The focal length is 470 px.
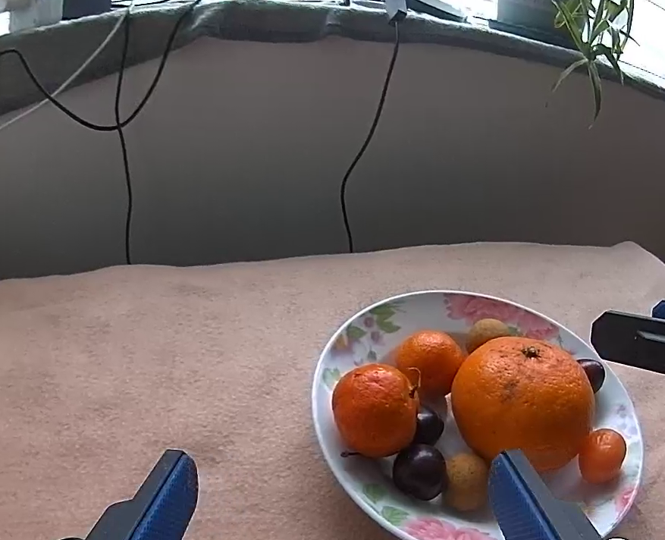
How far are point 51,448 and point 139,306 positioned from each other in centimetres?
12.3

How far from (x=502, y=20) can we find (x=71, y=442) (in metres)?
0.664

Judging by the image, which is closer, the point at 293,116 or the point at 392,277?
the point at 392,277

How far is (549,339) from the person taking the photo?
0.879 ft

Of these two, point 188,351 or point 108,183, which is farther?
point 108,183

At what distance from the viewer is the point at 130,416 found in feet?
0.745

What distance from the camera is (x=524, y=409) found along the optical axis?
0.182 meters

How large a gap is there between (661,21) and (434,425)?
190.0cm

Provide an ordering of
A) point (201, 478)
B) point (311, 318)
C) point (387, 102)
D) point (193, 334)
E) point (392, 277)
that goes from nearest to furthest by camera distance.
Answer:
point (201, 478) → point (193, 334) → point (311, 318) → point (392, 277) → point (387, 102)

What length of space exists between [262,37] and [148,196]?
0.193 metres

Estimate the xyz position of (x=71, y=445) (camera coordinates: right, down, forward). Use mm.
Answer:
(-139, 88, 205)

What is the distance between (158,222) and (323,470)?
1.119 ft

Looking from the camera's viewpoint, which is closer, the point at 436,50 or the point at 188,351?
the point at 188,351

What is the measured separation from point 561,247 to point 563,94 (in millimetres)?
215

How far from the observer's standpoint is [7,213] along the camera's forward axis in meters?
0.415

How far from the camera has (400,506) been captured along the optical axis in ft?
0.573

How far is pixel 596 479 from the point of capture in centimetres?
17.9

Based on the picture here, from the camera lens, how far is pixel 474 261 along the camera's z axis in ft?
1.280

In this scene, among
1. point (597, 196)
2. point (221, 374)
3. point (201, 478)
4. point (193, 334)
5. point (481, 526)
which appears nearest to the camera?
point (481, 526)

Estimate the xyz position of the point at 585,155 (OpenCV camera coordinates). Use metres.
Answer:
(0.339, -0.165, 0.554)

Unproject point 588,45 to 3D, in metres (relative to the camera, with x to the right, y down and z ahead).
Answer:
(0.254, -0.237, 0.384)

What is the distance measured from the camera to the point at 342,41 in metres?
0.420

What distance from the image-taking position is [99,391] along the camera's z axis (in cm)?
23.7
